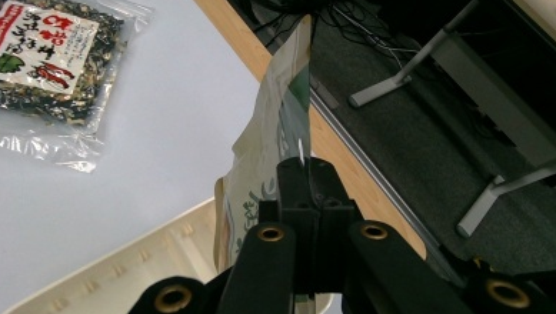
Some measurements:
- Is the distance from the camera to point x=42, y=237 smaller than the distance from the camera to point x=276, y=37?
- Yep
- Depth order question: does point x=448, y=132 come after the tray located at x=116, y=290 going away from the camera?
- Yep
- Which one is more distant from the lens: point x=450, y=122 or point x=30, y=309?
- Point x=450, y=122
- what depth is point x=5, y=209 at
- 0.288 meters
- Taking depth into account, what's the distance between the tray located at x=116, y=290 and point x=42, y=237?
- 0.087 meters
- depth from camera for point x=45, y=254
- 0.283 meters
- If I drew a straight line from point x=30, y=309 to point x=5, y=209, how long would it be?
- 0.098 meters
